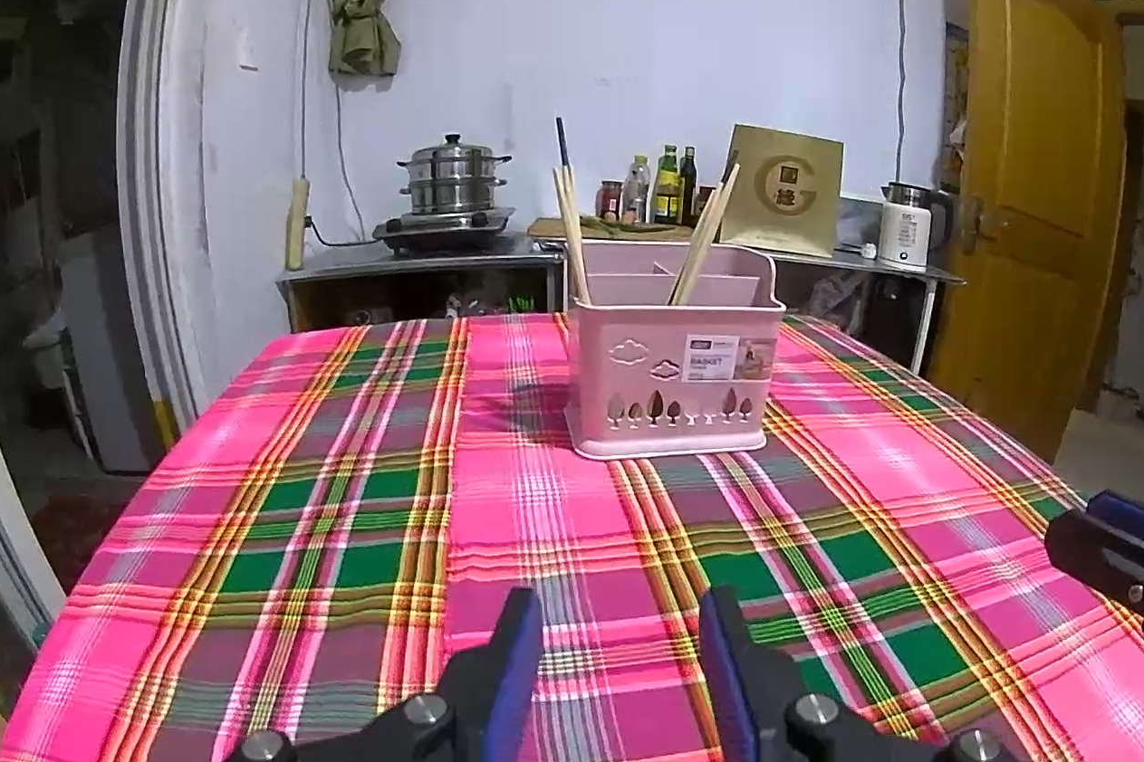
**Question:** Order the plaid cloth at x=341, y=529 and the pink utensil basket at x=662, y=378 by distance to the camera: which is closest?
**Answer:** Should be the plaid cloth.

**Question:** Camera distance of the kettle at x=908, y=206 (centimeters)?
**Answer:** About 121.0cm.

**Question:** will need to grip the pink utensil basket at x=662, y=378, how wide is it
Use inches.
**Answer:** It measures about 5.7in.

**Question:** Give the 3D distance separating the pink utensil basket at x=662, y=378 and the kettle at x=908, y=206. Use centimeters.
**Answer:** ~126.8cm

